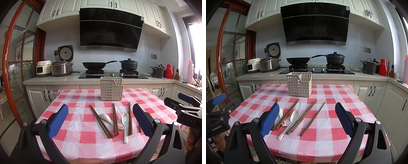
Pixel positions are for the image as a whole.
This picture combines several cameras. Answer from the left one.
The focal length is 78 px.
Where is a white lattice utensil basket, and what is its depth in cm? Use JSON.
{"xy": [111, 90], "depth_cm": 48.3}
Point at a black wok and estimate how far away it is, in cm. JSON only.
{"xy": [95, 64], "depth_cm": 85.3}
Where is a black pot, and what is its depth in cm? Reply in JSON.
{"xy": [128, 64], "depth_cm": 89.8}
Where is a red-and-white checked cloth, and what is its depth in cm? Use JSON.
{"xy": [88, 136], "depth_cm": 23.2}
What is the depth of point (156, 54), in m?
1.26
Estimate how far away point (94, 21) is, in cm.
77.9
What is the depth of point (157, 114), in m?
0.32
